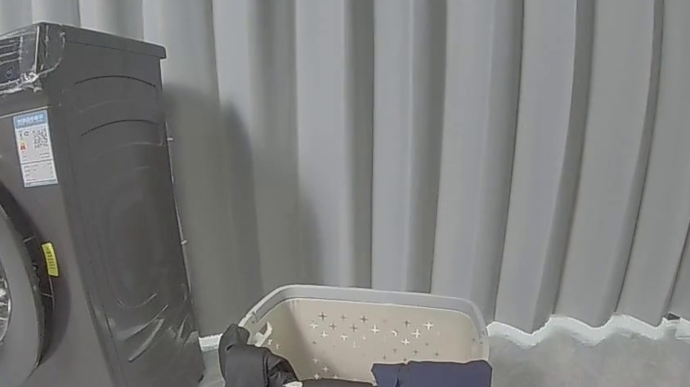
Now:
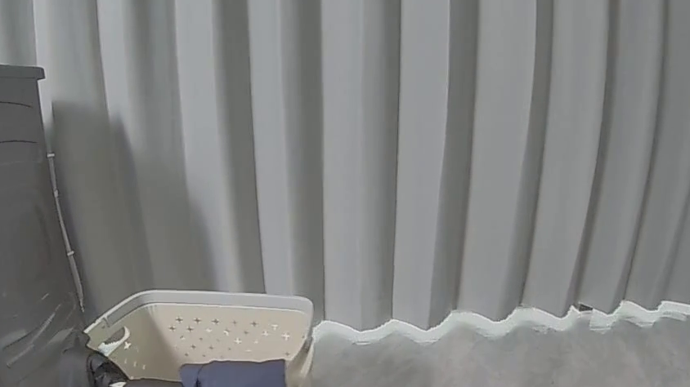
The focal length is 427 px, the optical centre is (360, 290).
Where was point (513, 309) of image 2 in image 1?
[610, 316]
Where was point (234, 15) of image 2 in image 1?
[362, 8]
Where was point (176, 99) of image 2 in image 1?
[295, 90]
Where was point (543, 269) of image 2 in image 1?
[641, 278]
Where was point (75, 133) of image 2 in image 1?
[186, 119]
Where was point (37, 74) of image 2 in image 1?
[159, 53]
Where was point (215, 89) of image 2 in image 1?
[343, 82]
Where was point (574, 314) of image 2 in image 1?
[665, 323]
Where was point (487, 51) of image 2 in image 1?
[604, 61]
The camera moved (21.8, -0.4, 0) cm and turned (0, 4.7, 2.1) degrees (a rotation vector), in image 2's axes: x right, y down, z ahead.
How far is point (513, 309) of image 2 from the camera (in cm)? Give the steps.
Same point in image 1: (610, 316)
Lens distortion: too large to triangulate
Depth ≈ 134.2 cm
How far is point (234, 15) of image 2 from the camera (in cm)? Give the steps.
Same point in image 1: (362, 8)
Lens distortion: too large to triangulate
Depth ≈ 92.2 cm
